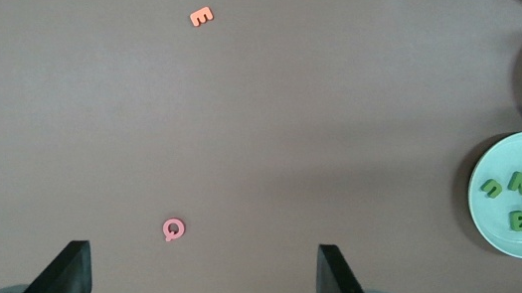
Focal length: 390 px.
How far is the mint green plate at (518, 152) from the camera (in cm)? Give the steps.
True span ≈ 17.8 cm
Edges: (506, 138), (506, 253)
Span in the image = 253 - 138 = 115 px
Depth = focal length * true span / span in the image = 390 * 17.8 / 115 = 60.4 cm
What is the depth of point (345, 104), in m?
0.602
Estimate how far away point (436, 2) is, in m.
0.596
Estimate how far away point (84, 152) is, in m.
0.606
